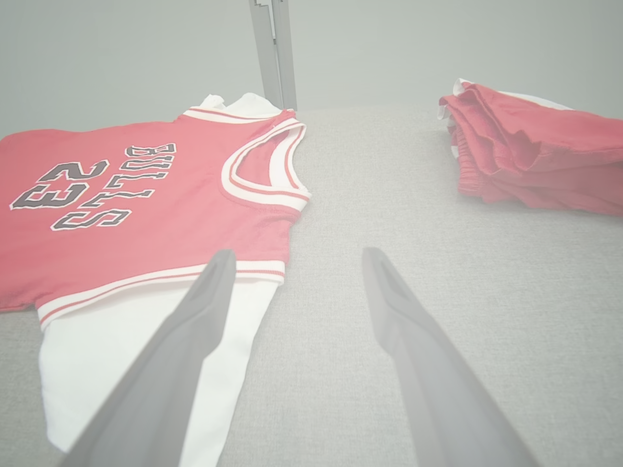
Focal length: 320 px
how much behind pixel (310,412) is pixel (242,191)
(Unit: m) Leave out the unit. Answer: 0.101
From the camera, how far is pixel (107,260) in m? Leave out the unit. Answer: 0.213
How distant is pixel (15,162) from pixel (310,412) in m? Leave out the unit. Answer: 0.431
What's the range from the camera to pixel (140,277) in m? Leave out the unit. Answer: 0.197
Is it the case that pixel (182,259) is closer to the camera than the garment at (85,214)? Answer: Yep.
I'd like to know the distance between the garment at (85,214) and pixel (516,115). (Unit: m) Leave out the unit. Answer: 0.353
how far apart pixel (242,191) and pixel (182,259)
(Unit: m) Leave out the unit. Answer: 0.078
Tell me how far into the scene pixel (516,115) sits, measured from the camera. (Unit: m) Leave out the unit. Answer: 0.248
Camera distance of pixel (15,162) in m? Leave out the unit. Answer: 0.343
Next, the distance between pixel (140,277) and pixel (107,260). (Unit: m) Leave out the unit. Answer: 0.039
